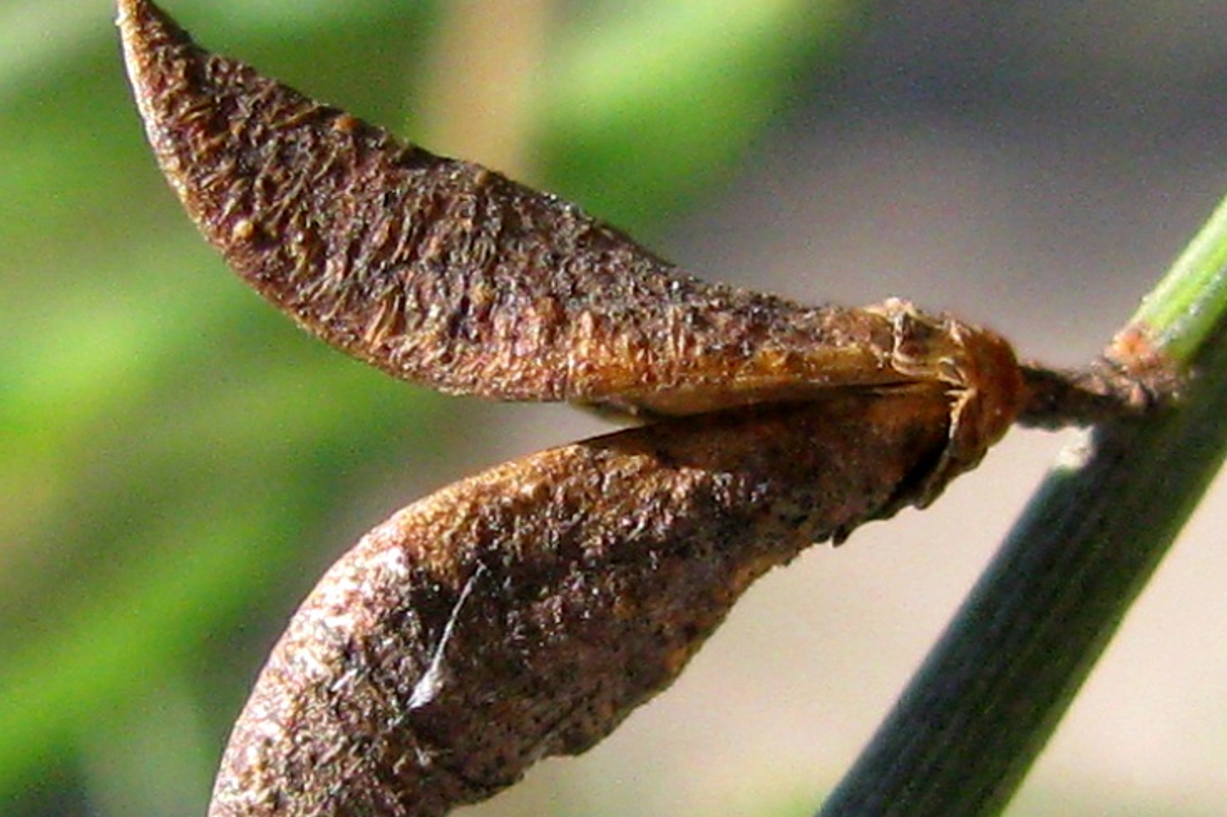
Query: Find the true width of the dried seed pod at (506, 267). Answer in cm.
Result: 0.3
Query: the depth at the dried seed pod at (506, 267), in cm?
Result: 4.6
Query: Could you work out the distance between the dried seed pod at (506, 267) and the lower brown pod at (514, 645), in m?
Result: 0.006
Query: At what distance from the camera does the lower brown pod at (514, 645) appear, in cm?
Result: 4.7
